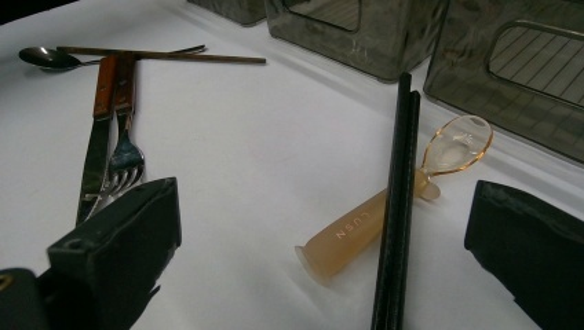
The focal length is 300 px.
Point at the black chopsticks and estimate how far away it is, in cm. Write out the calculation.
Pixel: (398, 206)
Edge pixels: (386, 201), (411, 203)
Apparent size = √((411 - 386)² + (203 - 201)²) = 25 px
Real size ≈ 1.2 cm
Depth = focal length · real size / apparent size = 300 · 1.2 / 25 = 14.4 cm
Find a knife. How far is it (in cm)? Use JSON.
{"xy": [95, 145], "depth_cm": 21.1}
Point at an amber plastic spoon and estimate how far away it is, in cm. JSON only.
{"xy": [360, 227], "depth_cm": 13.7}
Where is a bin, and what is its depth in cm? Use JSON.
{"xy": [510, 62], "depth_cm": 18.8}
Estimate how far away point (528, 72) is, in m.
0.186
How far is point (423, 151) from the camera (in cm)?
17.9
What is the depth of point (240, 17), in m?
0.319
